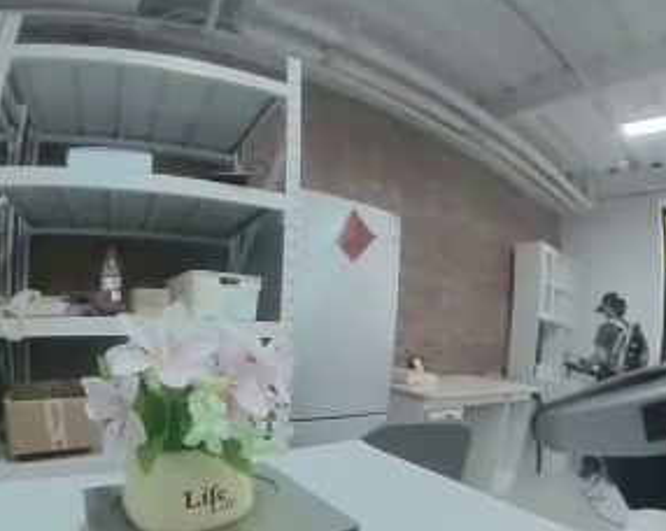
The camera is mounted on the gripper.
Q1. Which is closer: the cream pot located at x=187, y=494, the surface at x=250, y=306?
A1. Should be the cream pot located at x=187, y=494.

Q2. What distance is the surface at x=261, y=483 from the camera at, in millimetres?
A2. Approximately 339 millimetres.

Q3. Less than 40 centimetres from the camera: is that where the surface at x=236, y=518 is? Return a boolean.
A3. true

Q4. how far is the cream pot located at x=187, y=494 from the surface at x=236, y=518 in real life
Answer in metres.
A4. Estimated: 0.060 metres.

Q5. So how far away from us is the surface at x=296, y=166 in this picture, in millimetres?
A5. It's roughly 1237 millimetres from the lens.

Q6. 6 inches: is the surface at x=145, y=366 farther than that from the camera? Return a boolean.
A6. true

